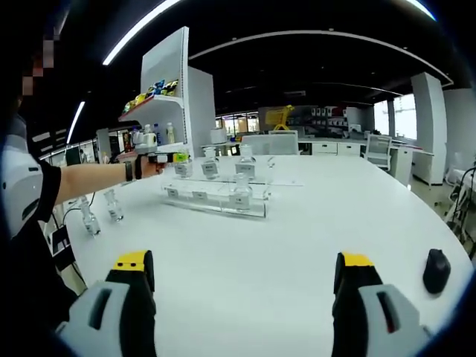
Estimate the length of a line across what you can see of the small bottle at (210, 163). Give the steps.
True size ≈ 9.4 cm
Opposite edges: (210, 146), (210, 179)
Apparent size = 179 - 146 = 33 px
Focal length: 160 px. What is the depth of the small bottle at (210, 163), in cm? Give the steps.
Depth = focal length × true size / apparent size = 160 × 9.4 / 33 = 45.6 cm
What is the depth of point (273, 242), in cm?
26.7
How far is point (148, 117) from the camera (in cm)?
123.1
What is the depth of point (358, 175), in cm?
55.5
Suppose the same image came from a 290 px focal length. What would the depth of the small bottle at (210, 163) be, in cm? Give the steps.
Depth = focal length × true size / apparent size = 290 × 9.4 / 33 = 82.6 cm
